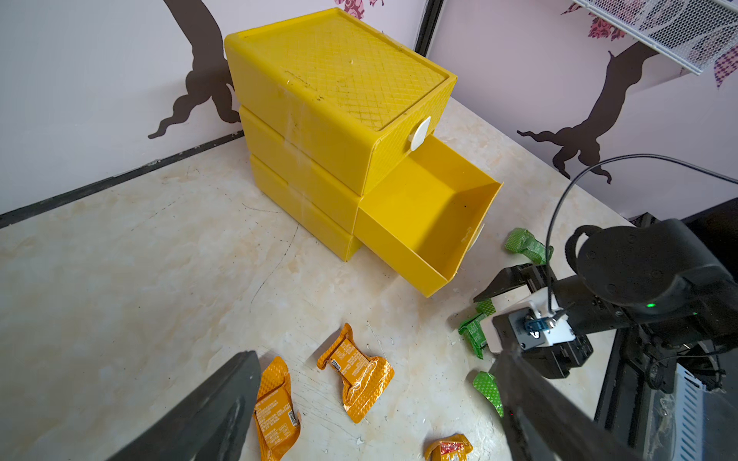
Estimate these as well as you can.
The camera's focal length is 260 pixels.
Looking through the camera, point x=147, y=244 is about 36 cm away.
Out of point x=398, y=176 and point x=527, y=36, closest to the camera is point x=398, y=176.
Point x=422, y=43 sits 83 cm from the camera.
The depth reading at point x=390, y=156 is 28 cm.
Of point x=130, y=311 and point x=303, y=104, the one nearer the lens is point x=303, y=104.
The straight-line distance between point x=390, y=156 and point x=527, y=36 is 64 cm.
